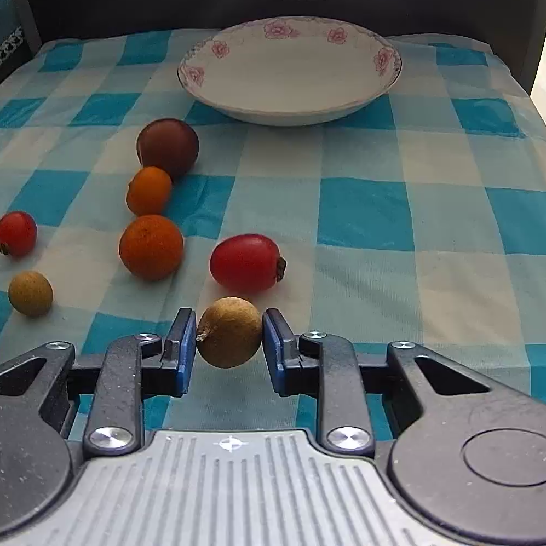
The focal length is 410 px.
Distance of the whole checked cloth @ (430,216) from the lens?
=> The whole checked cloth @ (430,216) sits about 21.9 cm away.
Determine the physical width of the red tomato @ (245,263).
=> I'd say 3.5 cm.
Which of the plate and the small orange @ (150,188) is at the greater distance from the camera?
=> the plate
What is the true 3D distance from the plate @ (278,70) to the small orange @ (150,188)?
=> Somewhere around 18.2 cm.
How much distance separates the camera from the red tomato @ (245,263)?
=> Approximately 19.1 cm.
